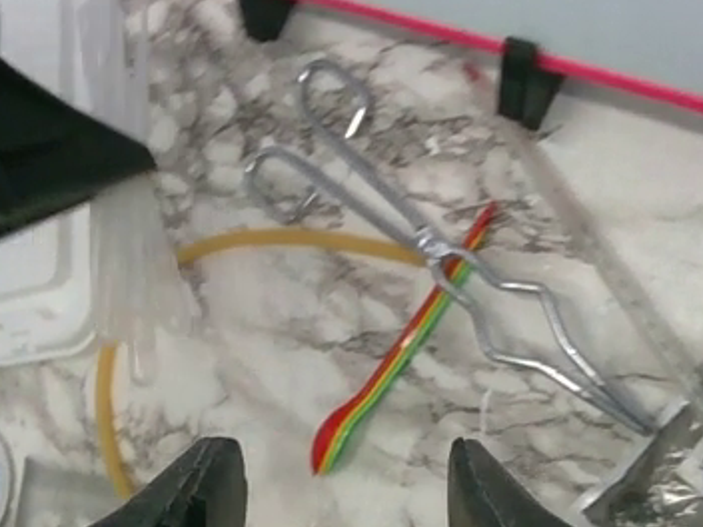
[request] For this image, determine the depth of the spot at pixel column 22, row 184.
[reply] Around 33.2cm
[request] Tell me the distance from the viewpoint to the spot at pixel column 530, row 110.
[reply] Around 34.2cm
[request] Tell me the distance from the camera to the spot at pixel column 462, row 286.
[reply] Around 36.9cm
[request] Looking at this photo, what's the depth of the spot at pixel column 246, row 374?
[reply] Around 42.6cm
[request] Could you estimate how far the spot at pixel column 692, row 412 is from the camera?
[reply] Around 30.5cm
